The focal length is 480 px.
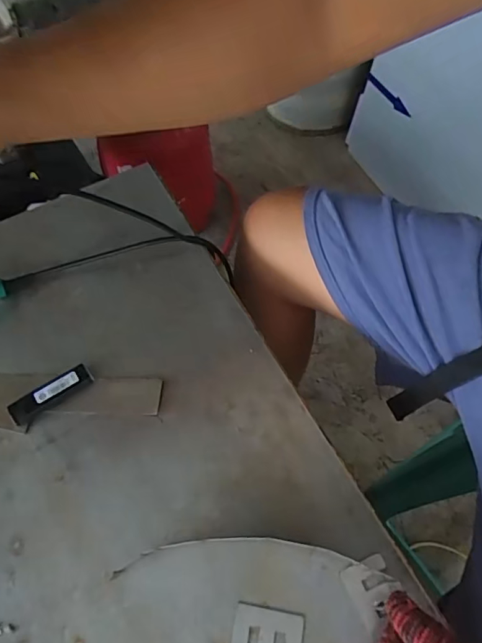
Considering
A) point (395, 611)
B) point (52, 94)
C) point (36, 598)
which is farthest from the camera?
point (36, 598)

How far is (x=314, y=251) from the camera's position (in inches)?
20.71

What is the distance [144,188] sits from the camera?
58.4cm

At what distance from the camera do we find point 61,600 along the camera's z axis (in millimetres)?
380

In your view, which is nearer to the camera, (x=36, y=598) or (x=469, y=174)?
(x=36, y=598)

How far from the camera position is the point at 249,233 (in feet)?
1.857

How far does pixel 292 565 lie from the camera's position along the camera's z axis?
0.386 meters

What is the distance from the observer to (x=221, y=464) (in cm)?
42.9

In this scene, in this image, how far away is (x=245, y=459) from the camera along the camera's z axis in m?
0.431

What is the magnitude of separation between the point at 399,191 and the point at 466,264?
1.280 meters

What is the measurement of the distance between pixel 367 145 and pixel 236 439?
1.315 meters

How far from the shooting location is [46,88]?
0.884ft

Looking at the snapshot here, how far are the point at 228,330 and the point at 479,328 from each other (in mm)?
241

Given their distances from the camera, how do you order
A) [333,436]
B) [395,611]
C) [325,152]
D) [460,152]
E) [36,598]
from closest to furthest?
[395,611]
[36,598]
[333,436]
[460,152]
[325,152]

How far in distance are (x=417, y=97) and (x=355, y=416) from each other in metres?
0.898

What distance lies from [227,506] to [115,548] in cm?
9.8

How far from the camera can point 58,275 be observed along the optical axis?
0.530 metres

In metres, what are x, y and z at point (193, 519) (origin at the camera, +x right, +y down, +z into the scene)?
(-0.040, 0.169, 0.404)

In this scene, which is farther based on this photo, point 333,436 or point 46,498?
point 333,436

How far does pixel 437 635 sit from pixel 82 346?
1.265 ft

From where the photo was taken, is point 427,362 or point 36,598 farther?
point 427,362

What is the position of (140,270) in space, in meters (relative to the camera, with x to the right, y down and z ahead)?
(-0.112, -0.056, 0.533)

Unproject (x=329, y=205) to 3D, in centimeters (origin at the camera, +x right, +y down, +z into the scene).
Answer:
(9.7, -12.7, 52.5)
